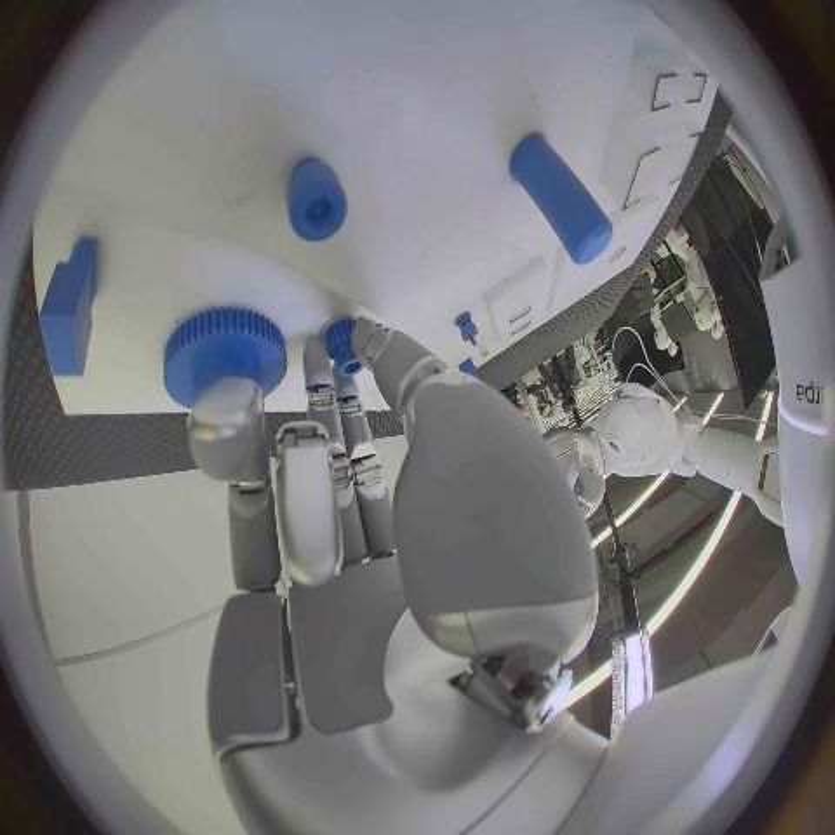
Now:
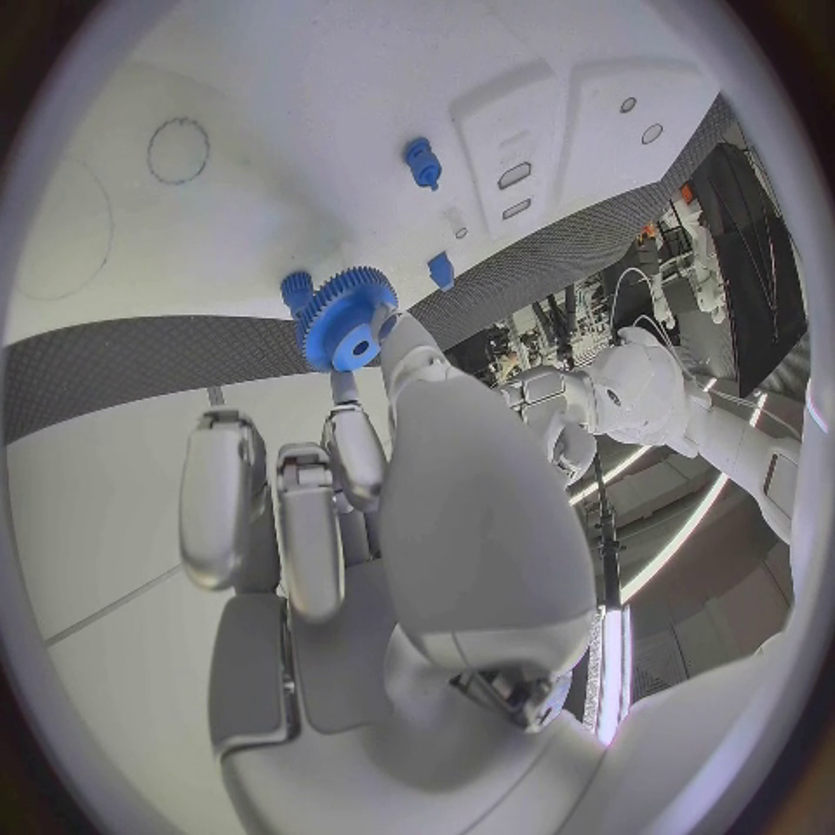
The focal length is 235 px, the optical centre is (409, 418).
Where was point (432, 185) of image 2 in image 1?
[472, 343]
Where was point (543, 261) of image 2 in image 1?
[543, 341]
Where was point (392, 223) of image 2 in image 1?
[440, 352]
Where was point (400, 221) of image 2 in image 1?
[445, 350]
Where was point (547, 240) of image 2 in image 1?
[545, 329]
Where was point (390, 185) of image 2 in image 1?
[444, 335]
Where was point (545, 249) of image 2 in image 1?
[544, 334]
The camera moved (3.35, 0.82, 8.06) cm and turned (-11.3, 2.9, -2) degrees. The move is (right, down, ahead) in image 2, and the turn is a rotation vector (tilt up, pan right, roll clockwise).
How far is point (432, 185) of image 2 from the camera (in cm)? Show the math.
Match in image 1: (472, 343)
Lens distortion: too large to triangulate
Depth by eye ≈ 9.2 cm
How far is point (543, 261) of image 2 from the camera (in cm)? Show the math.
Match in image 1: (543, 341)
Lens distortion: too large to triangulate
Depth by eye ≈ 29.6 cm
